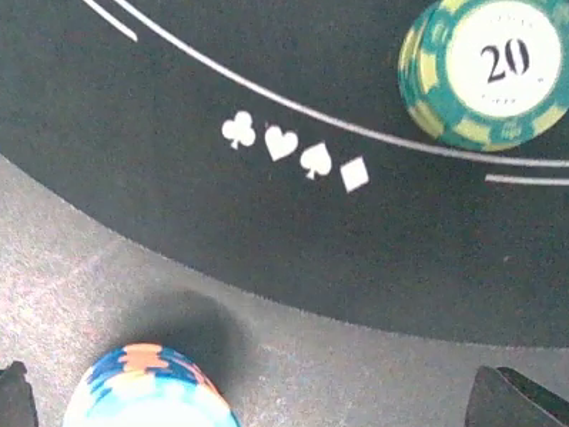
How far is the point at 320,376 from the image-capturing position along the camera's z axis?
0.159 meters

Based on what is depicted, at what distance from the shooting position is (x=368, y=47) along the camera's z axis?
146 millimetres

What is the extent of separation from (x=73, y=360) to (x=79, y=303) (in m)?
0.017

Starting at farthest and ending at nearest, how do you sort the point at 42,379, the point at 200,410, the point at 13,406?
the point at 42,379
the point at 200,410
the point at 13,406

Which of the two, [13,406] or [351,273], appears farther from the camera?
[351,273]

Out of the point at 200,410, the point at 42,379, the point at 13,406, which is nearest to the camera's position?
the point at 13,406

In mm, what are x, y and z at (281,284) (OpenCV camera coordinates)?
(-1, 19, 153)

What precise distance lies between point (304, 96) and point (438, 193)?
0.044 metres

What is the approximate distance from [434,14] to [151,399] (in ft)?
0.365

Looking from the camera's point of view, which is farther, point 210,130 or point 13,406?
point 210,130

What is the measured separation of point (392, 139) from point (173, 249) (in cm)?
6.5

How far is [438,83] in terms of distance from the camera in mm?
135

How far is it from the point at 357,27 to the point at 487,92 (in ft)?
0.118

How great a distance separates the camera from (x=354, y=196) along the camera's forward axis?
0.151 meters

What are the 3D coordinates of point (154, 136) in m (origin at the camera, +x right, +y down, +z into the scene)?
(-0.034, -0.020, 0.144)

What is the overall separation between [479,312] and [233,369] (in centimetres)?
7.0

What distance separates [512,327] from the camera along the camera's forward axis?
161 mm

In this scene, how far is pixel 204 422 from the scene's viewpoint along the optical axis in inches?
5.04

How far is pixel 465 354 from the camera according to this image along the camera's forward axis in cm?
16.3

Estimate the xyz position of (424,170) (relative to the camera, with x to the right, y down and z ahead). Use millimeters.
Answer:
(37, -11, 152)

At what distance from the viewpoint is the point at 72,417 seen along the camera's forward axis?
13.1 centimetres

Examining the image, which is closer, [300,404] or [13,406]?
[13,406]

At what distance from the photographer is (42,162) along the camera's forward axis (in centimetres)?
14.2
